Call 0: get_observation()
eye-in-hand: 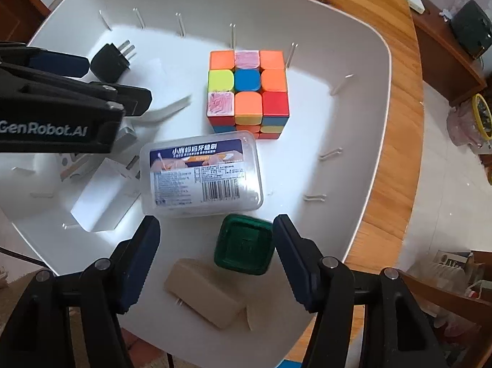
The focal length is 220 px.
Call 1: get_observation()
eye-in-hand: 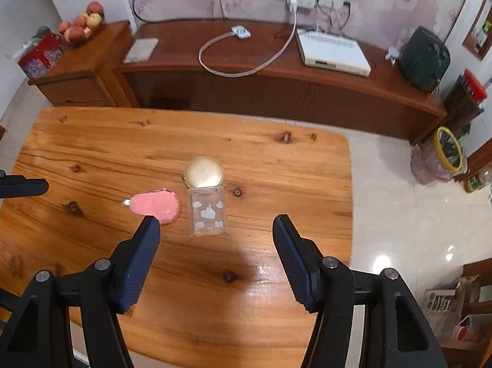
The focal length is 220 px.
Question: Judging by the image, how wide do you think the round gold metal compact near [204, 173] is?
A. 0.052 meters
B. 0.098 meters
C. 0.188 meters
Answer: A. 0.052 meters

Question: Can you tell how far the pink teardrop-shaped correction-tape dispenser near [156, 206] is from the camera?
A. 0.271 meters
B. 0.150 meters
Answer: A. 0.271 meters

